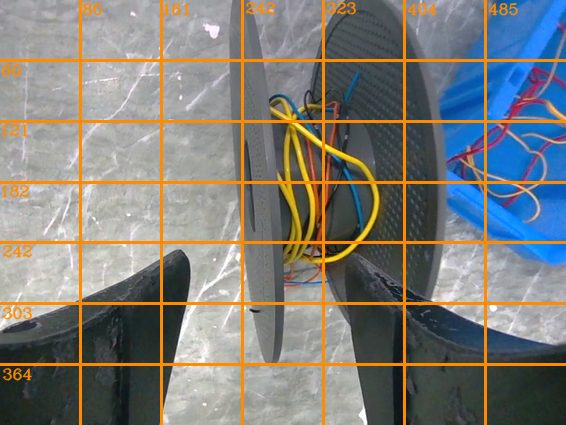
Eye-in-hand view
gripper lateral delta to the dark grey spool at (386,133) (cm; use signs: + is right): 5
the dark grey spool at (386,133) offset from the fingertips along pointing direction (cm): 6
